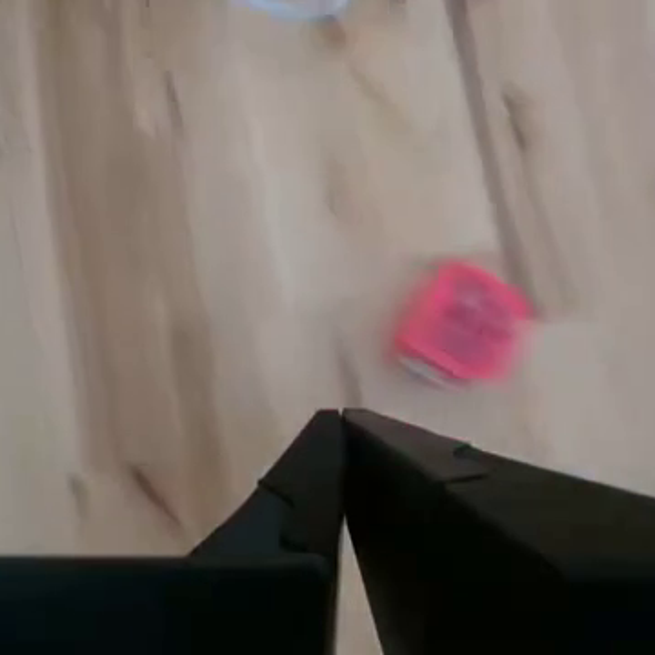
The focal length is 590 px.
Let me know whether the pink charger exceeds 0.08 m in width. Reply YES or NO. NO
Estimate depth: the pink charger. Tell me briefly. The depth is 0.227 m.
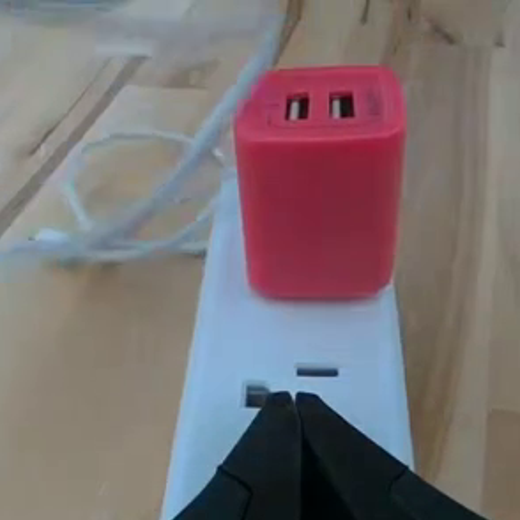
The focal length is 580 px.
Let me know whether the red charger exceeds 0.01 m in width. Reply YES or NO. YES
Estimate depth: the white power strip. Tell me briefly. The depth is 0.120 m.
